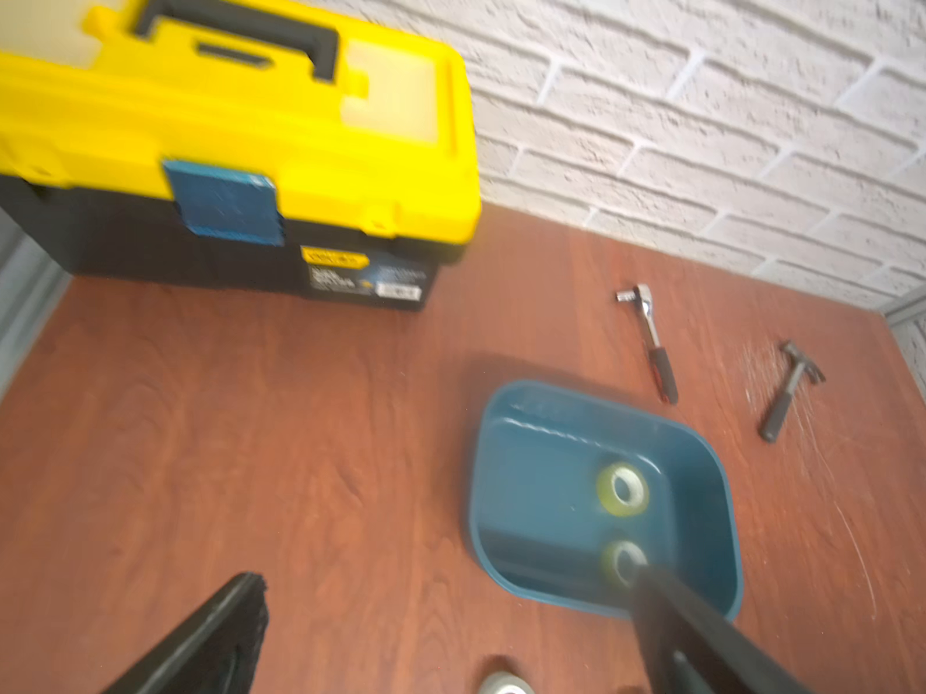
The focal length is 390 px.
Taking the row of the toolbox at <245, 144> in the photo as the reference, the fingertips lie below it.
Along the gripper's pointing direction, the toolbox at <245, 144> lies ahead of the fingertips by 22.0 cm.
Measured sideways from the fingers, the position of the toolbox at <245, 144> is 13.3 cm left.
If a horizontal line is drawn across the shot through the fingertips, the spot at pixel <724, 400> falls above it.
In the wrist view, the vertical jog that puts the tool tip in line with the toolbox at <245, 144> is 9.0 cm up.
